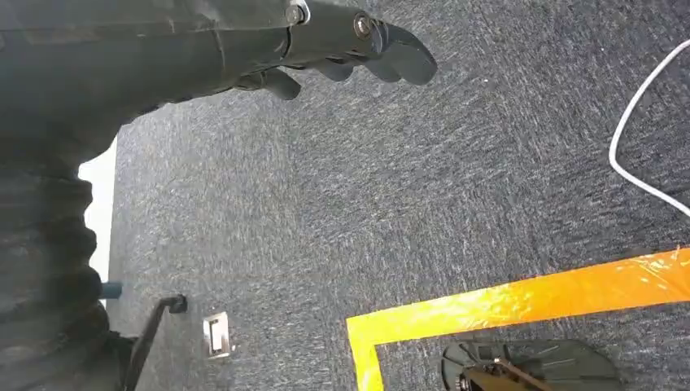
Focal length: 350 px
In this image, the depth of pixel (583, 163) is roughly 550 millimeters.
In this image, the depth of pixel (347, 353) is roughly 833 millimeters.
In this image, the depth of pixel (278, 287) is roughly 1039 millimeters.
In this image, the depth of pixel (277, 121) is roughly 1145 millimeters.
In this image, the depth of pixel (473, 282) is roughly 641 millimeters.
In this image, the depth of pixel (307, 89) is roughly 1055 millimeters.
